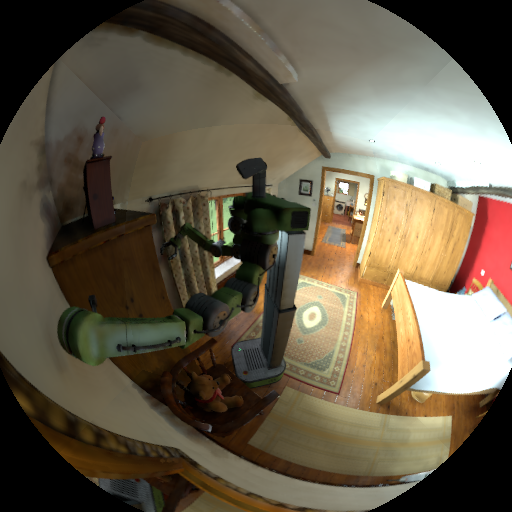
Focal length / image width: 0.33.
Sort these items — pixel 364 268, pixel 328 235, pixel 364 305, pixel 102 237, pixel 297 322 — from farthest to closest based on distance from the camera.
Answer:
pixel 328 235
pixel 364 268
pixel 364 305
pixel 297 322
pixel 102 237

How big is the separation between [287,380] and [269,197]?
1.621m

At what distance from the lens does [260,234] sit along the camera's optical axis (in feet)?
1.720

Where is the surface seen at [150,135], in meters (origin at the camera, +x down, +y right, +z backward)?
(-0.714, -0.626, -0.676)

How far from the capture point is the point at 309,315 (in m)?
2.146

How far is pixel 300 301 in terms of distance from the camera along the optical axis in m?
2.415

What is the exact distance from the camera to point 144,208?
50.14 inches

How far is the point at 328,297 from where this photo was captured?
2.483m

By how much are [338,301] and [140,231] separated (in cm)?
267.3

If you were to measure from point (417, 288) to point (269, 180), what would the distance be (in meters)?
3.154

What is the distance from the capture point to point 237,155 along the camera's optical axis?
1.538m

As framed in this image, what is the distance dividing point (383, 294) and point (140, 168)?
3.822m

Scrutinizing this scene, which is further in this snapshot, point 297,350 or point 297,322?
point 297,322

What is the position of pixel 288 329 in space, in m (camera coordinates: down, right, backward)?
(0.472, 0.209, -0.997)

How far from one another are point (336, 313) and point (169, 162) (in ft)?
8.693

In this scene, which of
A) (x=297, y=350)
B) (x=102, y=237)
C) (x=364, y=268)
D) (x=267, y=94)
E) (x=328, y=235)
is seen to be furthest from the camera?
(x=328, y=235)

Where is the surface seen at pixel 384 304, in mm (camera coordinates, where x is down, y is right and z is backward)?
(793, 2101, -2111)

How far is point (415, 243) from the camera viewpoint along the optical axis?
2022 mm

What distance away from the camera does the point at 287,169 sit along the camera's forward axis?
2.877 meters

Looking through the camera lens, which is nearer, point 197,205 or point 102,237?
point 102,237

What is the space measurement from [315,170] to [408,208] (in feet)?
6.607

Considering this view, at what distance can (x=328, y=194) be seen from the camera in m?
6.685

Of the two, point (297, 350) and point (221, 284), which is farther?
point (221, 284)
